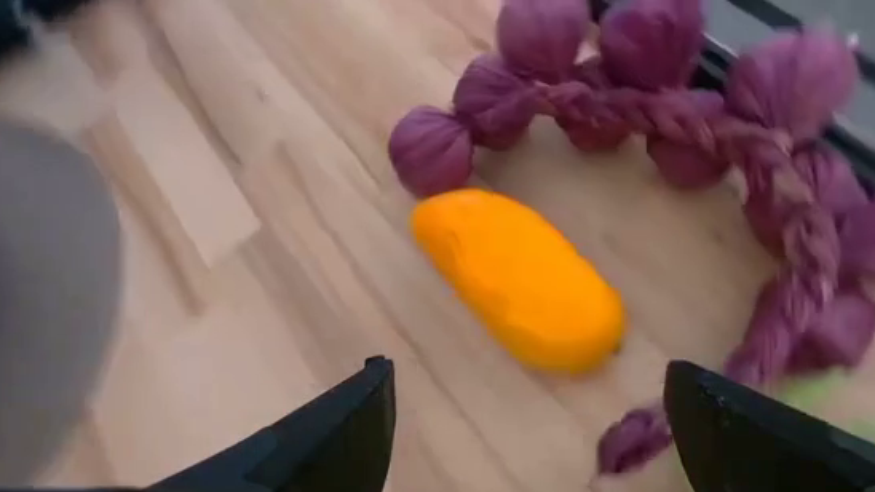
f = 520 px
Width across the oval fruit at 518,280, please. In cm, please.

5.3

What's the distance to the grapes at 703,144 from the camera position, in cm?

23.7

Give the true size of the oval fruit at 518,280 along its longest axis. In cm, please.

10.9

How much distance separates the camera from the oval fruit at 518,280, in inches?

8.9

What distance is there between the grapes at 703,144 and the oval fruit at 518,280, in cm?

10.7

